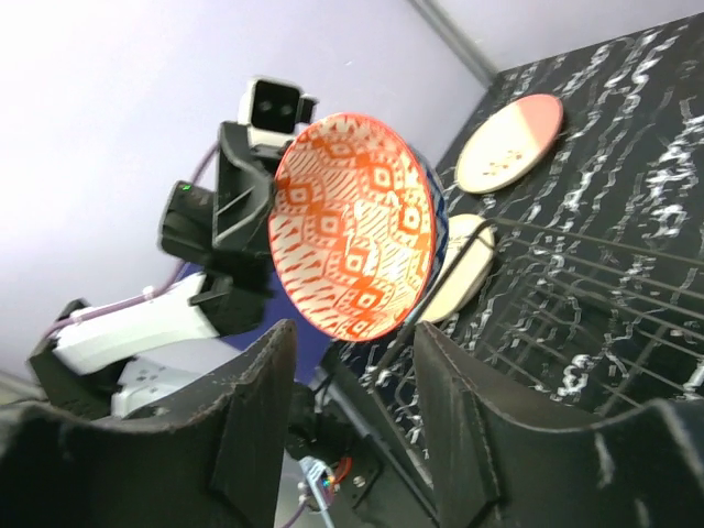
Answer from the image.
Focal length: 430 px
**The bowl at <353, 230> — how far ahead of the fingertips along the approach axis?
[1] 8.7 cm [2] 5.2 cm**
[1] 8.7 cm

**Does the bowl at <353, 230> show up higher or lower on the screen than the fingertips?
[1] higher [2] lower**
[1] higher

